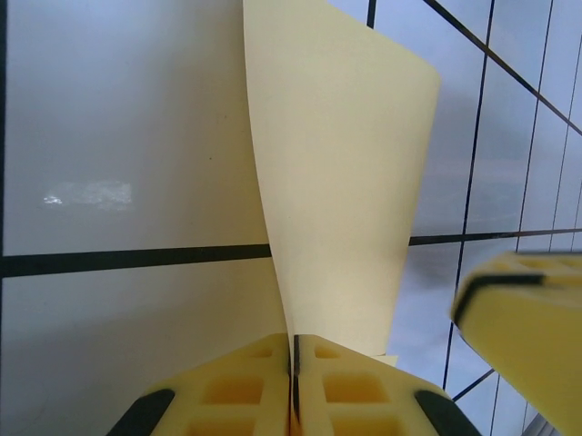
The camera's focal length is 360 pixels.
Prompt: In this picture, how far from the camera is the point at x=385, y=28?
Response: 12.9 centimetres

Prompt: If I'm looking through this camera, how far away is the point at x=330, y=74?
Response: 11.0 centimetres

Prompt: how far away is the point at x=385, y=28 from the point at x=239, y=192
Response: 8.5 centimetres

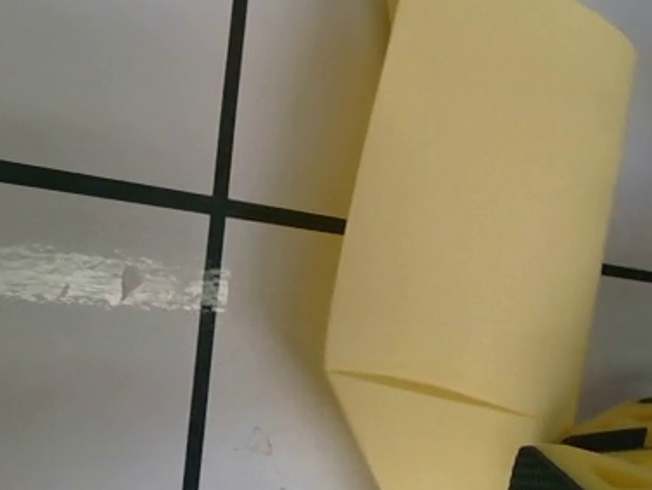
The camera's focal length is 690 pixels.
Prompt: In this picture, how far from the camera is the point at x=580, y=477?
Response: 8.3 centimetres

Prompt: If I'm looking through this camera, how far away is the point at x=481, y=480?
Response: 17.5 centimetres

Prompt: how far away is the point at x=83, y=463 from the point at x=498, y=400
Response: 10.1 centimetres

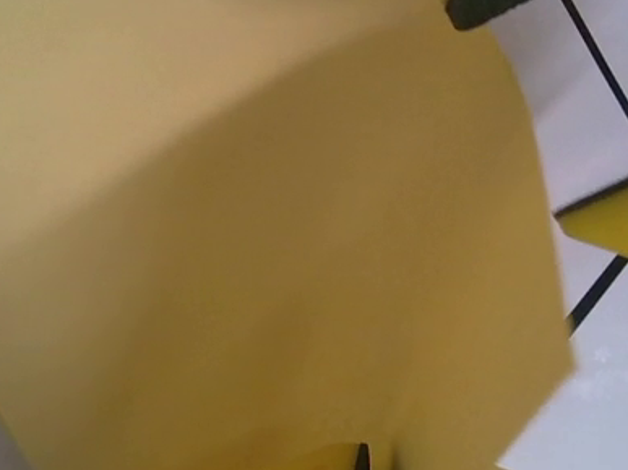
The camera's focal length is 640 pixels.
Prompt: In this picture, how far from the camera is the point at x=143, y=154?
Response: 10.7 centimetres

Prompt: If I'm looking through this camera, how far away is the point at x=129, y=373?
Response: 10.1 centimetres

Prompt: how far away is the point at x=68, y=54 from the point at x=193, y=70
Response: 2.0 centimetres

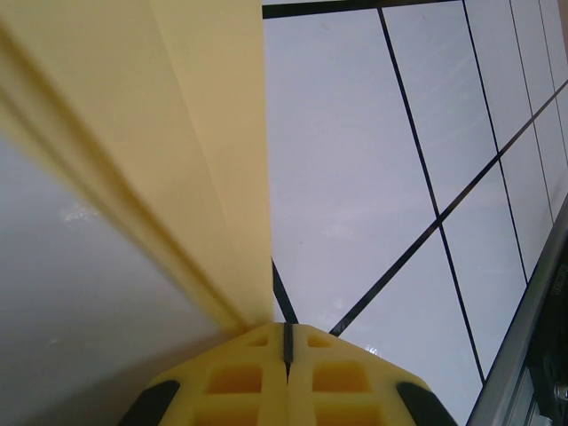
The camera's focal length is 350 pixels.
Prompt: In this picture, how far from the camera is the point at x=490, y=286?
Response: 20.4 centimetres

Prompt: If I'm looking through this camera, how far away is the point at x=562, y=287?
Response: 28.8 centimetres

Prompt: how far away is the point at x=197, y=240 from the point at x=562, y=287
Response: 32.9 centimetres

